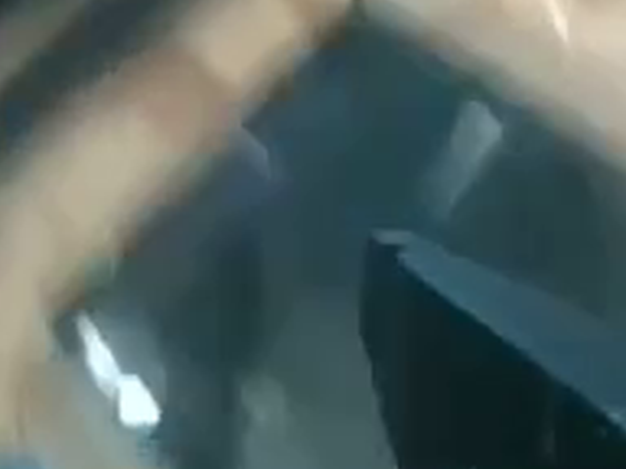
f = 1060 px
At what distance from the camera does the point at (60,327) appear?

12 inches

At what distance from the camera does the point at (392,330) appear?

4 inches

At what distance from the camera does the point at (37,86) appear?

14 inches

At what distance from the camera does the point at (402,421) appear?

4 inches

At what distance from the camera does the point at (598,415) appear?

3 inches

